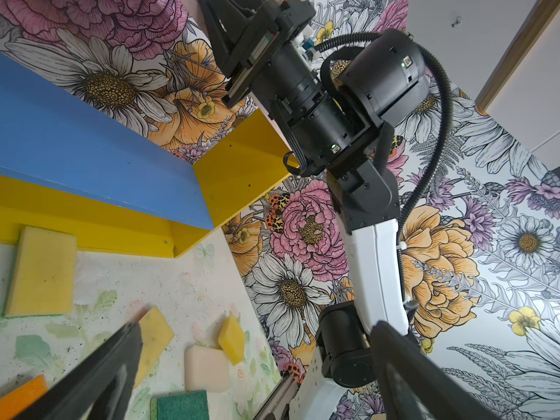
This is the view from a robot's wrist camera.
Q1. Which is farther from the spot the photo was taken from, the spot at (331, 341) or the spot at (244, 182)?
A1. the spot at (244, 182)

Q2. For the spot at (166, 308) and the spot at (484, 391), whose distance to the camera is larger?
A2. the spot at (484, 391)

Q3. how about the spot at (94, 54), is it farther than 800 millimeters from the camera
Write 1 for yes and 0 for no.
A3. 0

Q4. In this image, is the spot at (532, 295) over 400 millimeters away from the camera? Write 1 for yes and 0 for no.
A4. 1

Q5. depth of the spot at (150, 99)
A rough figure will do.
A5. ~584 millimeters

Q6. Give me the direct distance from the spot at (166, 308) to the spot at (150, 99). A rough figure will do.
A6. ~490 millimeters

Q7. Judging from the image, how far is the spot at (331, 341) from the spot at (532, 295)? A rough figure will do.
A7. ~659 millimeters

